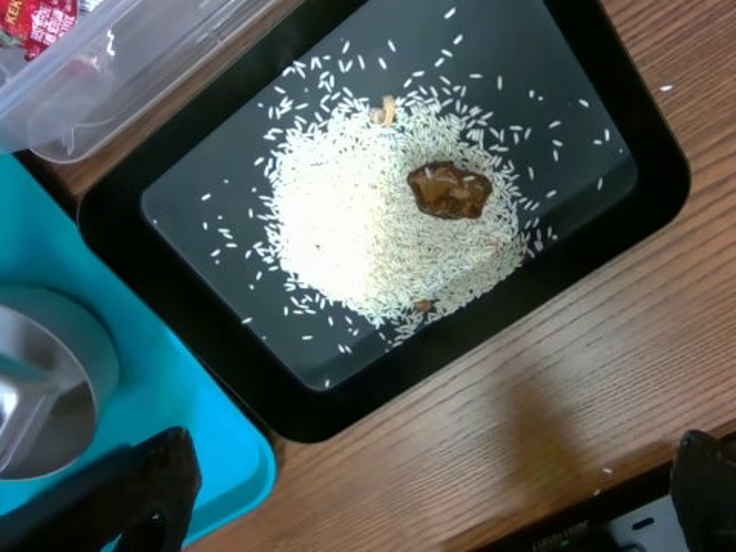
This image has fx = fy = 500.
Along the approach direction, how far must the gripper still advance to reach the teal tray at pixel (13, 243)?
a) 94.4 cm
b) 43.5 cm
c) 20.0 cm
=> c
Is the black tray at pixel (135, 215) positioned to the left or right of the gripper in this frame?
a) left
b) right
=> a
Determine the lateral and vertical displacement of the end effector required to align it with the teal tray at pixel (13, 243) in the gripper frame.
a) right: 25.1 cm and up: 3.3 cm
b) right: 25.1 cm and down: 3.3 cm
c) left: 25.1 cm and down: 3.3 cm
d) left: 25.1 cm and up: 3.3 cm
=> c
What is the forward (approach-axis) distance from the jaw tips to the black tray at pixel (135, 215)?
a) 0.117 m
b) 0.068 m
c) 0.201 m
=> c
